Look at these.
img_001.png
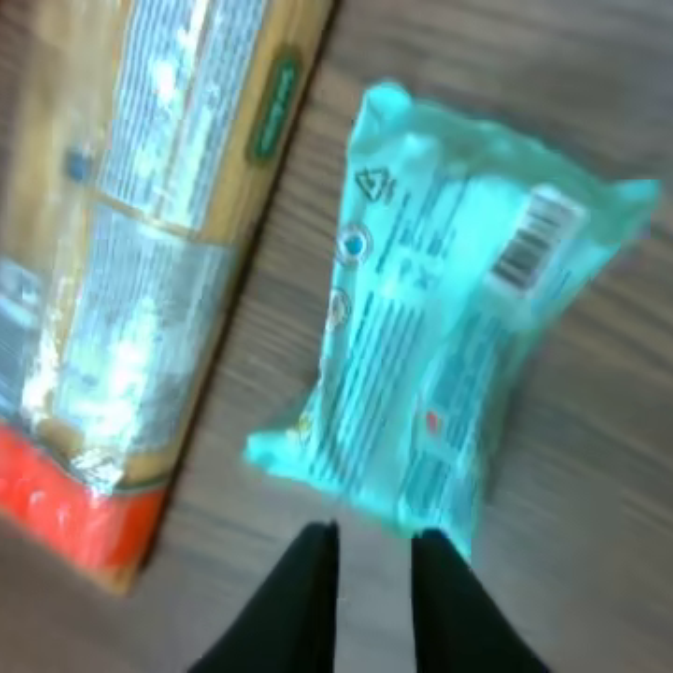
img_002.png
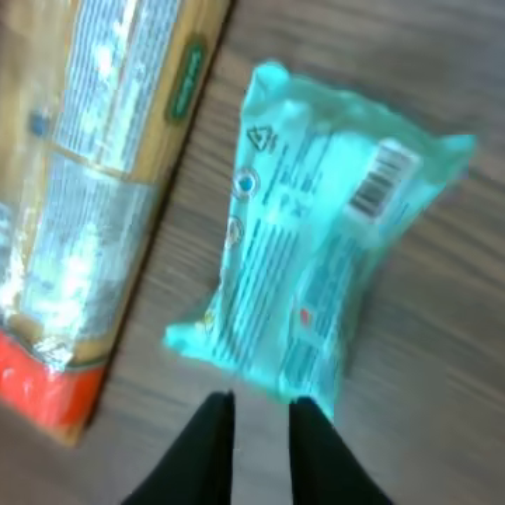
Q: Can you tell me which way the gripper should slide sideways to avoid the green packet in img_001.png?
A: left
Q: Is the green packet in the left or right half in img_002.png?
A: right
